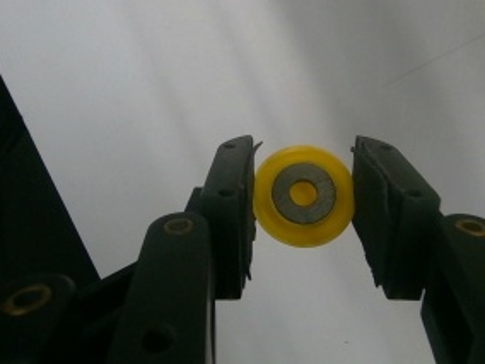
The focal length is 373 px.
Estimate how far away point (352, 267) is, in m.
0.231
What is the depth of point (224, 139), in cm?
23.1
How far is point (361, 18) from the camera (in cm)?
23.1
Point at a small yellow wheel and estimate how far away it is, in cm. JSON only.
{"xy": [277, 214], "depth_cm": 8.8}
